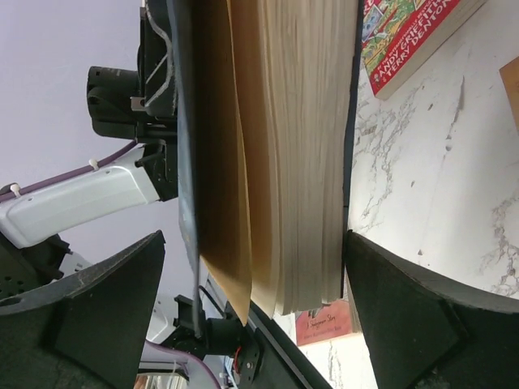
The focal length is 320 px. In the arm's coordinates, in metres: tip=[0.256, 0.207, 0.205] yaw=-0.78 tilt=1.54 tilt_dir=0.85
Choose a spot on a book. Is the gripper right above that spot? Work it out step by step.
Book: at (402, 30)
Going straight down, the gripper lands at: (505, 296)
Offset right in the image ≈ 0.038 m (as if seen from straight overhead; perspective puts the point's pixel left of the landing spot)
Offset up in the image ≈ 0.282 m
Image right, in the arm's axes = (cos(yaw), sin(yaw)) = (cos(-0.78), sin(-0.78)) = (0.711, -0.703)
Image up, in the arm's axes = (-sin(yaw), cos(yaw)) = (0.703, 0.711)
Move = offset right × image right + offset up × image up = 0.038 × (0.711, -0.703) + 0.282 × (0.703, 0.711) = (0.225, 0.174) m
New position = tip + move = (0.256, 0.207) + (0.225, 0.174) = (0.481, 0.381) m
Length of the move = √(0.225² + 0.174²) = 0.284 m
Lined up (within 0.02 m)? 0.284 ≥ 0.02, so no
